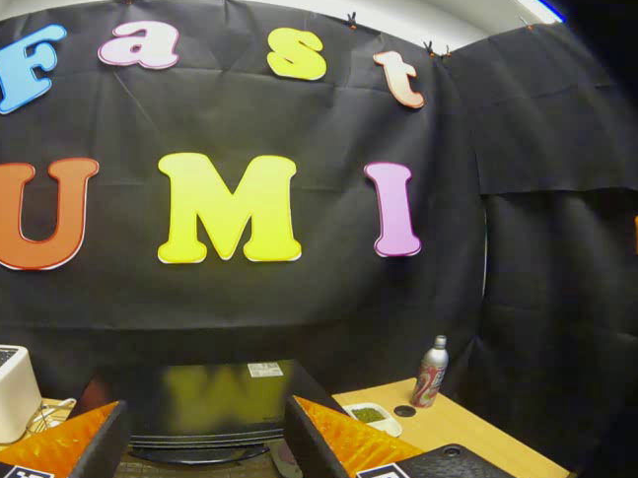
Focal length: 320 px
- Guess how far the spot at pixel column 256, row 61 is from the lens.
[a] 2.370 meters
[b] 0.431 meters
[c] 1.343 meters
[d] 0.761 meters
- d
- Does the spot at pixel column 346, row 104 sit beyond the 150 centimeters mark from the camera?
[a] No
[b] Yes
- a
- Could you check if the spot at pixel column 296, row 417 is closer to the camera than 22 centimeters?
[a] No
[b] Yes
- b
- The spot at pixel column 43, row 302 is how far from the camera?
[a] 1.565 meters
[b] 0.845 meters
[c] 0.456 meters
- c
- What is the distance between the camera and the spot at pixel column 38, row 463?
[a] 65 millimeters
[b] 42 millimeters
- b
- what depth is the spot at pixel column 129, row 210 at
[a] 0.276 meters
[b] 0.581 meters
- b
